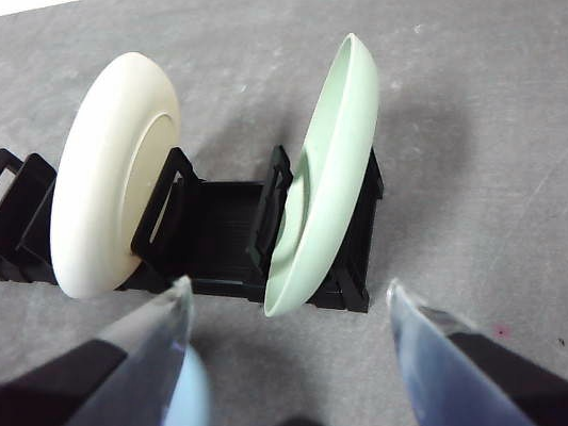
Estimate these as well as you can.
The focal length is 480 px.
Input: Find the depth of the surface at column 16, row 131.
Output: About 65.6 cm.
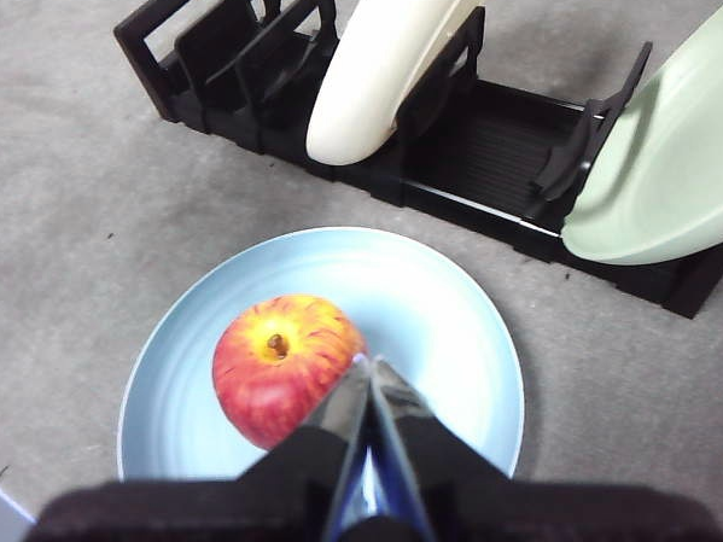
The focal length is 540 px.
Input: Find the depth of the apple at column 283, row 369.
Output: About 22.5 cm.
